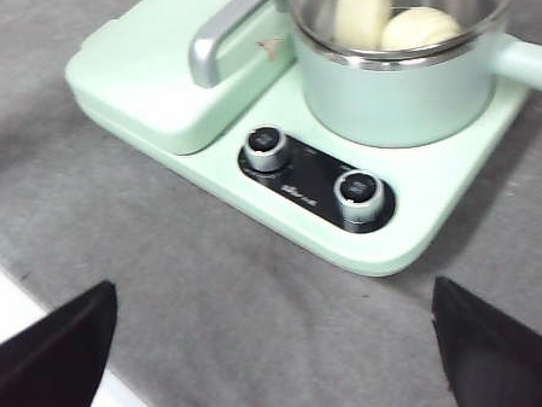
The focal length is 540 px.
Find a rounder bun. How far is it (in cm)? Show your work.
Position in the image: (421, 29)
Endpoints: (383, 32), (456, 23)
Apparent size = sqrt((456 - 383)^2 + (32 - 23)^2) = 74 px
Real size: about 5.2 cm
Depth = focal length * real size / apparent size = 540 * 5.2 / 74 = 37.9 cm
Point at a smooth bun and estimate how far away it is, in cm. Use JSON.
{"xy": [362, 13], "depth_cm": 41.5}
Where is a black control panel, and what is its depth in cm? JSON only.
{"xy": [315, 187], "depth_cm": 40.1}
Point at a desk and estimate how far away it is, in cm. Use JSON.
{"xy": [23, 83], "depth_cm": 63.5}
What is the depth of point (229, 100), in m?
0.447
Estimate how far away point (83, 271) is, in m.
0.458
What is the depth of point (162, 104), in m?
0.441
